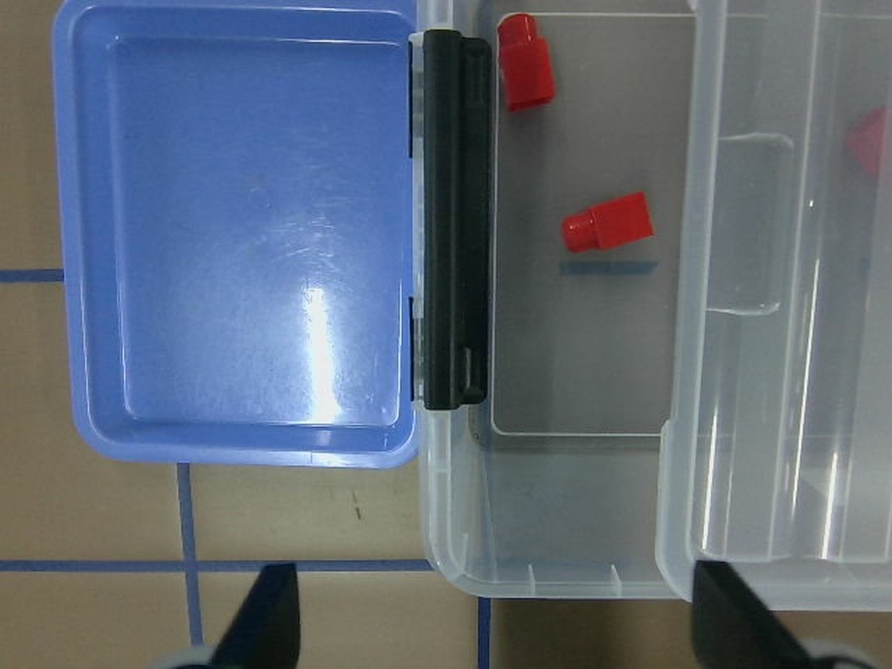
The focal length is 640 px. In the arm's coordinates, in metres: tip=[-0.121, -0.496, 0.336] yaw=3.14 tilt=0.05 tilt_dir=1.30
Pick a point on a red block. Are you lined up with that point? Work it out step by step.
Red block: pixel (618, 222)
Where the gripper would land: (478, 400)
Gap right in the picture ≈ 0.099 m
Gap up in the picture ≈ 0.091 m
Picture right, in the arm's axes = (cos(yaw), sin(yaw)) = (cos(3.14), sin(3.14)) = (-1.000, 0.002)
Picture up, in the arm's axes = (-sin(yaw), cos(yaw)) = (-0.002, -1.000)
Move = gap right × picture right + gap up × picture up = 0.099 × (-1.000, 0.002) + 0.091 × (-0.002, -1.000) = (-0.099, -0.091) m
Target = tip + move = (-0.121, -0.496) + (-0.099, -0.091) = (-0.220, -0.587) m
Distance to move = √((-0.099)² + (-0.091)²) = 0.134 m
Lined up (within 0.02 m)? 0.134 ≥ 0.02, so no
